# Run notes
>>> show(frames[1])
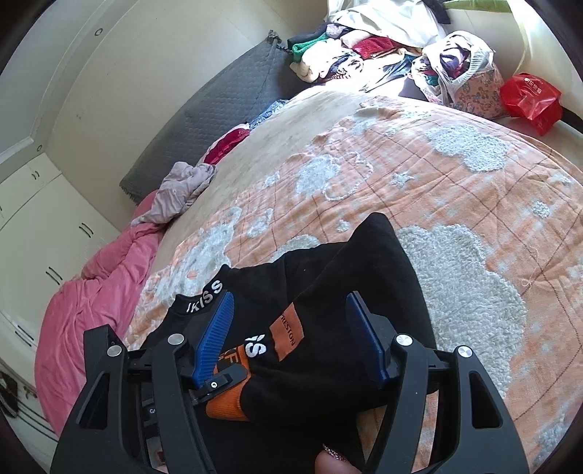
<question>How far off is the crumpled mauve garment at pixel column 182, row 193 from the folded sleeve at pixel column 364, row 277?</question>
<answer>114.6 cm</answer>
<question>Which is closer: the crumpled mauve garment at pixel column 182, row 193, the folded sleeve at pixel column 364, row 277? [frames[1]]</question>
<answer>the folded sleeve</answer>
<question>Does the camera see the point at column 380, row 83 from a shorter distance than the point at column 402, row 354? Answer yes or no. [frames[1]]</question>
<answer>no</answer>
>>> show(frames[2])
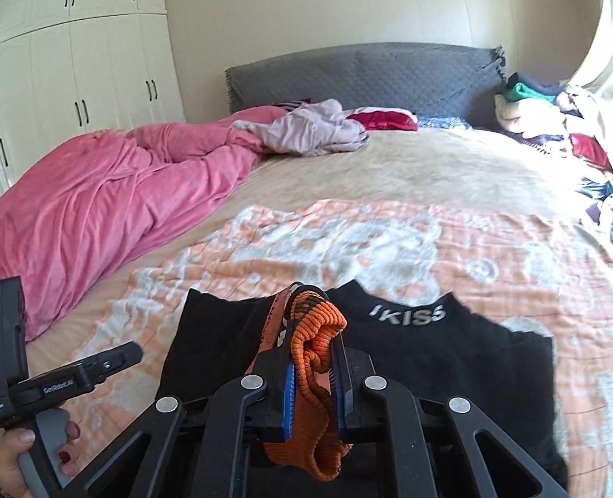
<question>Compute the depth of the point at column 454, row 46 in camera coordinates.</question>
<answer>135.4 cm</answer>
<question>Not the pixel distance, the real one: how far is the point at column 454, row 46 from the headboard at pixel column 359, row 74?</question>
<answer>76.1 cm</answer>
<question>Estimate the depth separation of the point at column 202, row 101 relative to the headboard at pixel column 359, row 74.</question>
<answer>68.9 cm</answer>
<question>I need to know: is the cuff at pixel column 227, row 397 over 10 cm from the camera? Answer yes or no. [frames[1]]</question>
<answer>yes</answer>
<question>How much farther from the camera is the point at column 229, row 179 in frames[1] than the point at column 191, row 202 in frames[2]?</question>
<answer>17.1 cm</answer>
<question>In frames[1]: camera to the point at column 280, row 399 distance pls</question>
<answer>14.1 cm</answer>
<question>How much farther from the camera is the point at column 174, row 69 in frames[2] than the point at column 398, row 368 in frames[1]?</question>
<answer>213.5 cm</answer>
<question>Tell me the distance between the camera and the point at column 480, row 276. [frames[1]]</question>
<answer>12.1 cm</answer>
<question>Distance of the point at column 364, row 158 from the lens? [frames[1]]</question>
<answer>33.2 cm</answer>
